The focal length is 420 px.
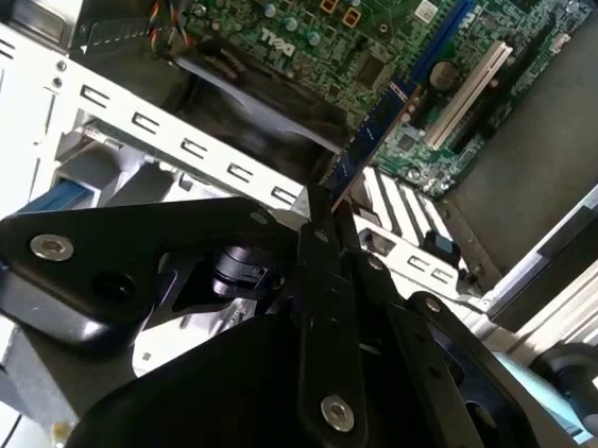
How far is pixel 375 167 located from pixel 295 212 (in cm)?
23.5

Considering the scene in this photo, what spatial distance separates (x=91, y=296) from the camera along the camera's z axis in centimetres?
6.8

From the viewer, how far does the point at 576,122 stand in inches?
10.24

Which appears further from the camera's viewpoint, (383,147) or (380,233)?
(383,147)

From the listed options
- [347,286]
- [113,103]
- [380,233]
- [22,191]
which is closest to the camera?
[347,286]

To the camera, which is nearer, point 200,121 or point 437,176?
point 200,121

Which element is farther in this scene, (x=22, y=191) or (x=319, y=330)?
(x=22, y=191)

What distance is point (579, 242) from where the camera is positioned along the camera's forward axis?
0.662 feet

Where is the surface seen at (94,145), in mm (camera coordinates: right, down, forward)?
(-173, -66, 355)

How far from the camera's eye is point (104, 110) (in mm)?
175

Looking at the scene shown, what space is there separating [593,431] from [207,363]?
1.692 ft

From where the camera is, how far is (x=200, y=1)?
29.6 centimetres

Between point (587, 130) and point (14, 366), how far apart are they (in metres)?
0.295

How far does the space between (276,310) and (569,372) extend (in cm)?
49.9

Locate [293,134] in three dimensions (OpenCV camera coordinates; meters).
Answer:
(-0.002, -0.042, 0.196)

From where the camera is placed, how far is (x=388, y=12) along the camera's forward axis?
294 millimetres

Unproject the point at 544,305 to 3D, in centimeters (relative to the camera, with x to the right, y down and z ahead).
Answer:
(13.0, 4.3, 22.0)

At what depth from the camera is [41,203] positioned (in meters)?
0.301

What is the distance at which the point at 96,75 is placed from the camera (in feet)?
0.552

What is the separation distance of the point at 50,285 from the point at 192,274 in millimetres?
37

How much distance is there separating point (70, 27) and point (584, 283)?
0.477m

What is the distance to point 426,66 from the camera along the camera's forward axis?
1.008 feet

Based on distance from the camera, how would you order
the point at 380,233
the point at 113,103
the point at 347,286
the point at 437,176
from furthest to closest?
the point at 437,176
the point at 380,233
the point at 113,103
the point at 347,286
